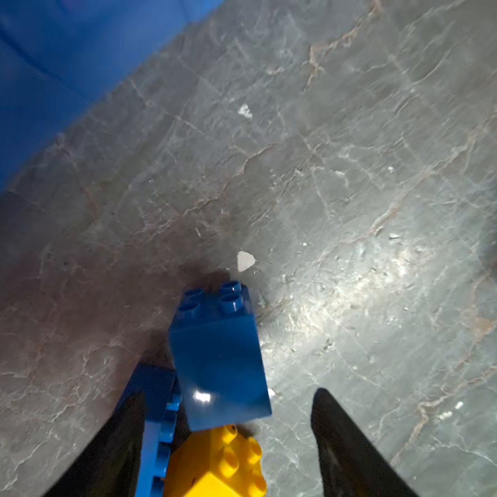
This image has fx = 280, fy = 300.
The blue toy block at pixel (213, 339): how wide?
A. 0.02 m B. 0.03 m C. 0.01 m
B
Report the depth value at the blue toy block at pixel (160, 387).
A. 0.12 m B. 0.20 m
A
